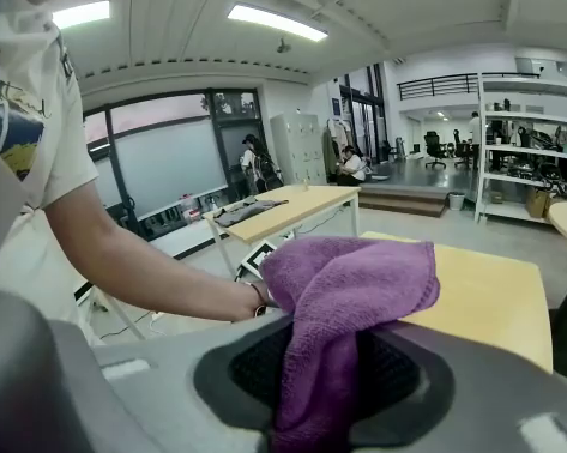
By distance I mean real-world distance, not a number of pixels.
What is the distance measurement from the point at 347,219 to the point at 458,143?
437.1 cm

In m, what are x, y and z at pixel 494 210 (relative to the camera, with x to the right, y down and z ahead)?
(2.596, -0.216, 1.329)

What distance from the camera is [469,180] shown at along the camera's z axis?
2.427 meters

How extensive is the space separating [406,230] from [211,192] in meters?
3.116

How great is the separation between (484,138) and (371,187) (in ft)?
6.738

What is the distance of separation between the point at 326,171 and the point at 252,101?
213.8 centimetres

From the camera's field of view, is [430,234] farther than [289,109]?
No

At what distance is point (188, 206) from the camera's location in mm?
2827

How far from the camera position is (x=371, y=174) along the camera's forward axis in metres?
3.686

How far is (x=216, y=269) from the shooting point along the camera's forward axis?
7.418 ft

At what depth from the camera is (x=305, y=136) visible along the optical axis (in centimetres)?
319.0

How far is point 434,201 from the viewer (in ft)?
6.928

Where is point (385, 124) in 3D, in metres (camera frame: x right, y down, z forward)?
(3.700, -3.988, 5.653)

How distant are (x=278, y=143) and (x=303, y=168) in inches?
25.67

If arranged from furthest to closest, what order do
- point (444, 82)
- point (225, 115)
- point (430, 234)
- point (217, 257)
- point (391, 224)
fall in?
point (444, 82), point (225, 115), point (217, 257), point (391, 224), point (430, 234)

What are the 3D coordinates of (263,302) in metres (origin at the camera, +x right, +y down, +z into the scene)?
(-0.037, 0.127, 0.297)

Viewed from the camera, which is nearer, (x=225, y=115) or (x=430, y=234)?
(x=430, y=234)

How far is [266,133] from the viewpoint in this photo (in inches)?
132.65

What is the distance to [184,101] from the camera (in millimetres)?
2585

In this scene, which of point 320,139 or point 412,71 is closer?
point 320,139

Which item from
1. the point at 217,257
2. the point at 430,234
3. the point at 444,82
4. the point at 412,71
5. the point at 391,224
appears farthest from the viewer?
the point at 412,71

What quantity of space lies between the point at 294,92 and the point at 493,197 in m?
4.004

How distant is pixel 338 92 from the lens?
158.28 inches
